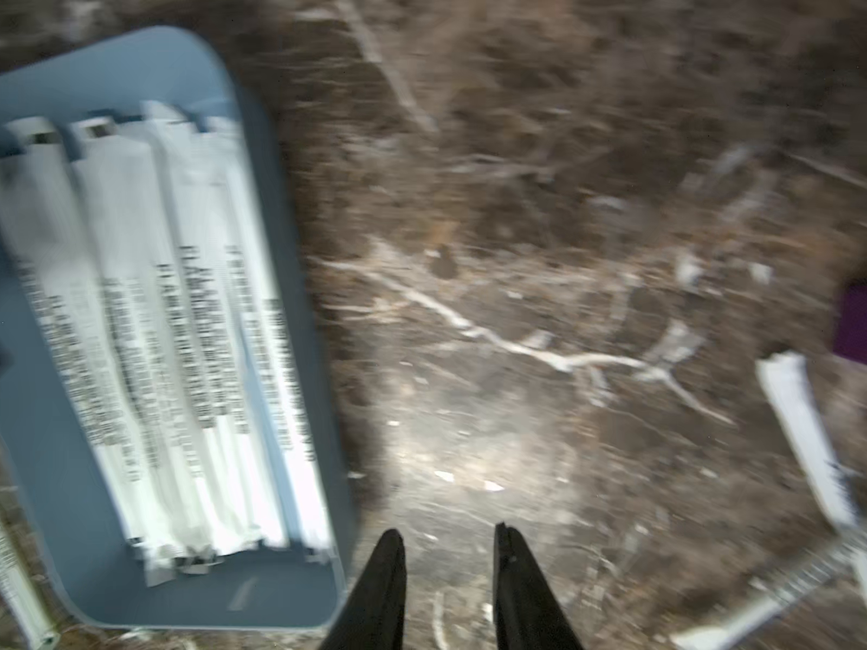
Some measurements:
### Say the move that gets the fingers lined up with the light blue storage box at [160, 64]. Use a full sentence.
To aim the arm at the light blue storage box, jog it 12.5 cm to the left and 11.5 cm up.

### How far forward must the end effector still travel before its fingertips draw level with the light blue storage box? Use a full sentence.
Measured along the approach axis, the fingertips are short of the light blue storage box by 12.6 cm.

